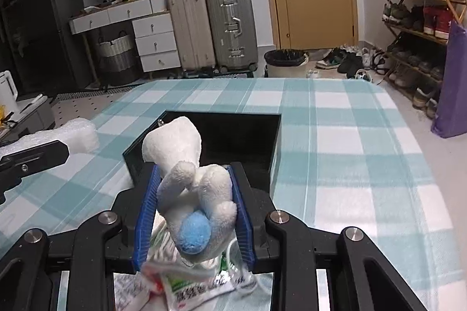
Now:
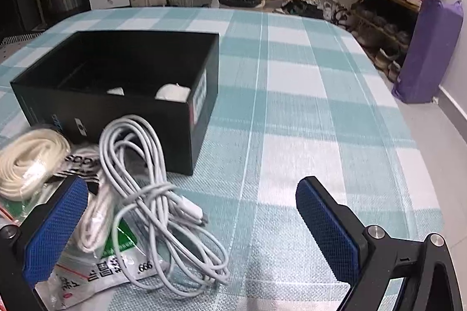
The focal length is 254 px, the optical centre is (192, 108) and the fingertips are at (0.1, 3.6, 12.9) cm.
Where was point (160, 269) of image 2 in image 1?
[252, 279]
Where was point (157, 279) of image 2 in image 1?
[251, 286]
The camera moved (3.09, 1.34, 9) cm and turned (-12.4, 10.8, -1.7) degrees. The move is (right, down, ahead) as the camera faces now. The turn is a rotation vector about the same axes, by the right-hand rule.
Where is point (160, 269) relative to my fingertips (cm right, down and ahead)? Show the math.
Match in image 1: (252, 279)
Lens distortion: too large to triangulate
Estimated depth ≈ 11.0 cm
Right of the camera ≈ -1.7 cm
Down from the camera ≈ 8.2 cm
From the fingertips = (right, down, depth) − fingertips = (-1.7, 8.2, 11.0) − (0.1, 3.6, 12.9) = (-1.8, 4.6, -1.9) cm
Would the fingertips close on that exact spot? no
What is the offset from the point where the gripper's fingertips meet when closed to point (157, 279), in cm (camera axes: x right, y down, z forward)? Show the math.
Match in image 1: (251, 286)
Lens distortion: too large to triangulate
Estimated depth ≈ 13.5 cm
Right of the camera ≈ -2.3 cm
Down from the camera ≈ 11.1 cm
From the fingertips = (right, down, depth) − fingertips = (-2.3, 11.1, 13.5) − (0.1, 3.6, 12.9) = (-2.4, 7.5, 0.6) cm
Would the fingertips close on that exact spot? no
